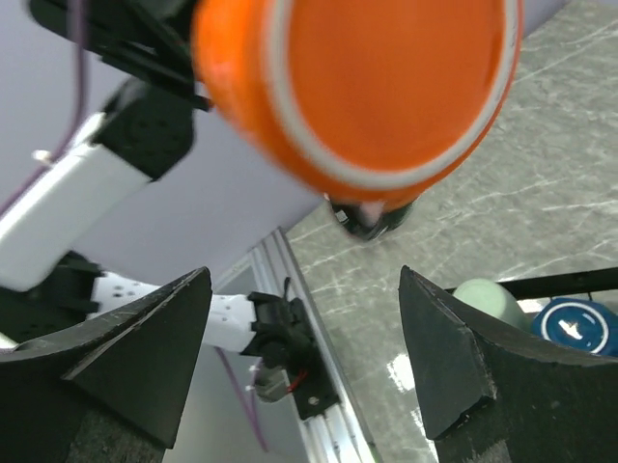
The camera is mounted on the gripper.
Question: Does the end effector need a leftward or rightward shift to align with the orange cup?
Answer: It's right for the orange cup.

